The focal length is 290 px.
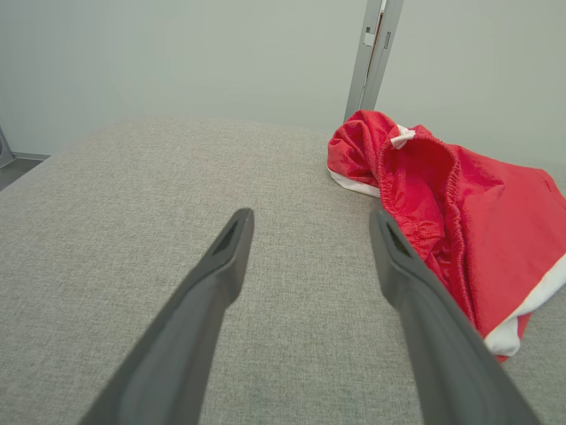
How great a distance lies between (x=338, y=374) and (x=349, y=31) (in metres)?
0.692

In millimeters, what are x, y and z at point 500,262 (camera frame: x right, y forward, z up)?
(160, 197, -37)

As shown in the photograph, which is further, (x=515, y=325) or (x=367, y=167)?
(x=367, y=167)

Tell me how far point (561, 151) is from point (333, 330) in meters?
0.959

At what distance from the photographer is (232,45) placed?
665 mm

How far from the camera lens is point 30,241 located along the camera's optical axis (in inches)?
9.23

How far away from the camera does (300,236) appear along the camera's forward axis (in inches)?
9.78

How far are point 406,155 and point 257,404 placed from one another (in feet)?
0.736

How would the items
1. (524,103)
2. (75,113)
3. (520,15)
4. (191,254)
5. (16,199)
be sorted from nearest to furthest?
(191,254) → (16,199) → (520,15) → (524,103) → (75,113)

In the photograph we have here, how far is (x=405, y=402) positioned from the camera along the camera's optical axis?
0.535 feet

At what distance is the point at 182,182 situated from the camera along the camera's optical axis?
30.2cm

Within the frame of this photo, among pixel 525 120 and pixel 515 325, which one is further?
pixel 525 120

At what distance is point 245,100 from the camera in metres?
0.742

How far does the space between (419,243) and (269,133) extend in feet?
0.899

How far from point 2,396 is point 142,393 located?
0.175m

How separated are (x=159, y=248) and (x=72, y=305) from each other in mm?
65

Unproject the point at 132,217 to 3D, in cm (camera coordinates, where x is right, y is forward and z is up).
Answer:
(-13.1, 25.8, -0.4)

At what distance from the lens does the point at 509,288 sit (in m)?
0.180

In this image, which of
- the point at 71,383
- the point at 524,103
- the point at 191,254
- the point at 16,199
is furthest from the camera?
the point at 524,103

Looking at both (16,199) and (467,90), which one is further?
(467,90)

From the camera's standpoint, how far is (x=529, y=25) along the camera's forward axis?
0.568m

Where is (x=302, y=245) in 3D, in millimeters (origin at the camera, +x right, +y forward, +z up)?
(17, 240, -27)

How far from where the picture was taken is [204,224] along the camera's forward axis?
9.98 inches
